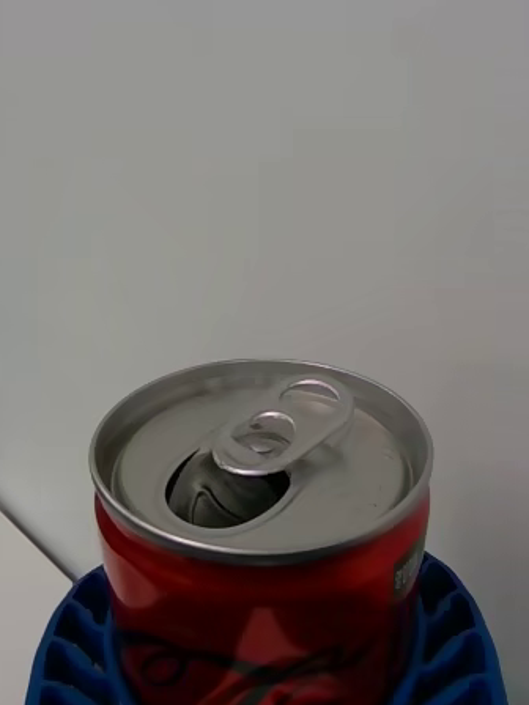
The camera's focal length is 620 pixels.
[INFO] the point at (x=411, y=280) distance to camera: 7.3 inches
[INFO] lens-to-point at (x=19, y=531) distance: 27.2 inches
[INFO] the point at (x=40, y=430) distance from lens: 20.2 inches
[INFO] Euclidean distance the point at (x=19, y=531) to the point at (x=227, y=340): 21.2 inches
